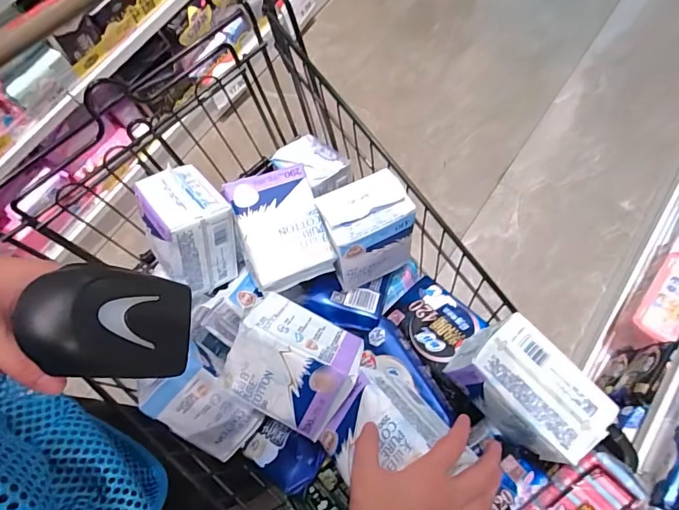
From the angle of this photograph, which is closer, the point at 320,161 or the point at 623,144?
the point at 320,161

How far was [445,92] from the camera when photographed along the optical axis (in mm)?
1547

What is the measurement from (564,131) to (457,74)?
1.361 ft

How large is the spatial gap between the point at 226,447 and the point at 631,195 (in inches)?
55.57

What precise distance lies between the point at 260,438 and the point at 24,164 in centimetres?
101.7

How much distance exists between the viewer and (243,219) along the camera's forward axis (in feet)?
1.531

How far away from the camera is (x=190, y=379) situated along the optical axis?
447mm

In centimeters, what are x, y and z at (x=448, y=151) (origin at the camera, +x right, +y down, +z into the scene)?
(36.3, -34.3, 143.8)

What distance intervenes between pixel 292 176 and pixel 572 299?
1082mm

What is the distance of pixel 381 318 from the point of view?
0.537m

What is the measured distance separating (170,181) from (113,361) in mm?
285

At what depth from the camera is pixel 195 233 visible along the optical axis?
0.463 m

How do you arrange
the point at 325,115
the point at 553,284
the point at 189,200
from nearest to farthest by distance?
the point at 189,200, the point at 325,115, the point at 553,284

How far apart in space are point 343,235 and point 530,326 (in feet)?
0.682

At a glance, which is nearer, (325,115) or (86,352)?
(86,352)

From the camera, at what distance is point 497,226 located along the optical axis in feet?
4.406

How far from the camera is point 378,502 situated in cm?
31.6

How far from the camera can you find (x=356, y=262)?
0.495 meters

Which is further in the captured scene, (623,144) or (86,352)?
(623,144)

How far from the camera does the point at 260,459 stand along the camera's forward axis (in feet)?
1.612

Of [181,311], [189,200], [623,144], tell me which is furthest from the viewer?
[623,144]

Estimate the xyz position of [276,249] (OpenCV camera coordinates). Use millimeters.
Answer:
(-69, -6, 474)

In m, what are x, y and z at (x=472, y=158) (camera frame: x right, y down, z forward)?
(0.440, -0.319, 1.425)
